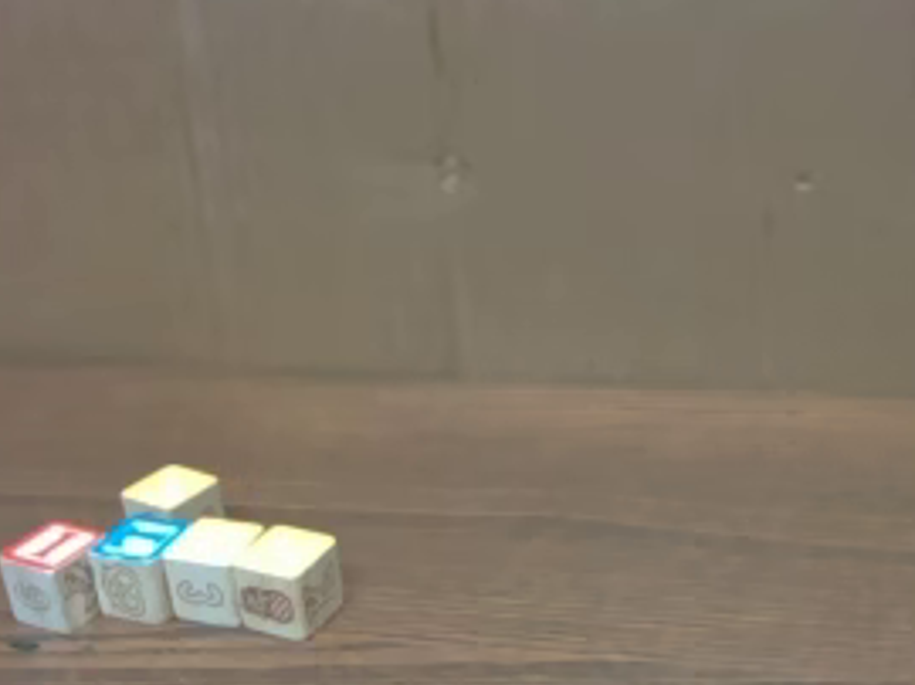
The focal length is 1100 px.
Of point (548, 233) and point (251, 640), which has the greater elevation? point (548, 233)
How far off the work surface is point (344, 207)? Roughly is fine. roughly 0.10 m
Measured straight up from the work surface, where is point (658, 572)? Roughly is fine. roughly 0.00 m
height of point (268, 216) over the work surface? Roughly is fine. roughly 0.10 m
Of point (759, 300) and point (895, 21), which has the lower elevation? point (759, 300)
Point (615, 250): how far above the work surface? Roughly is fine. roughly 0.08 m
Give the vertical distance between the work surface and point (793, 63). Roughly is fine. roughly 0.18 m
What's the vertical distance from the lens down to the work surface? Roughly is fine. roughly 0.26 m
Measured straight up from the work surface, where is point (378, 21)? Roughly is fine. roughly 0.20 m
